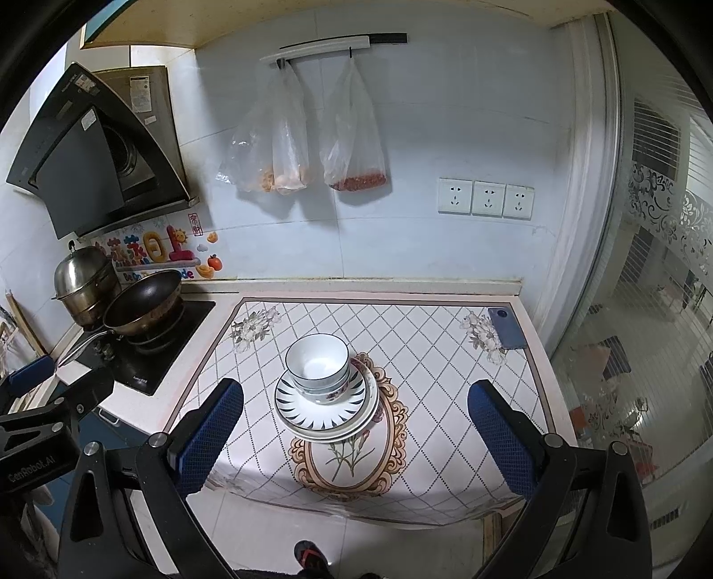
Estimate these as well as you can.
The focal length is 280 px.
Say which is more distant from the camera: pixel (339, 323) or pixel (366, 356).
Pixel (339, 323) sits farther back.
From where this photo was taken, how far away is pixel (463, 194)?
I'd estimate 621 mm.
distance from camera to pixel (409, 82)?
Somewhere near 465 mm.
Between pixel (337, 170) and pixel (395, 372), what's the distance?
Around 470 mm, point to point.
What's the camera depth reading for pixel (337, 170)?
It's roughly 578 mm from the lens.
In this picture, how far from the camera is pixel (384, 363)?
I'd say 611 mm.
